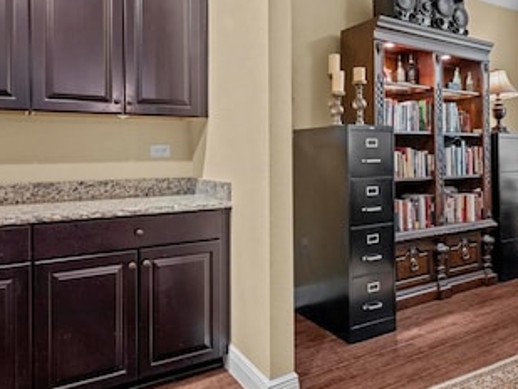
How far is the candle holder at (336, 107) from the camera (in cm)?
310.4
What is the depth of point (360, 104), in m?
3.119
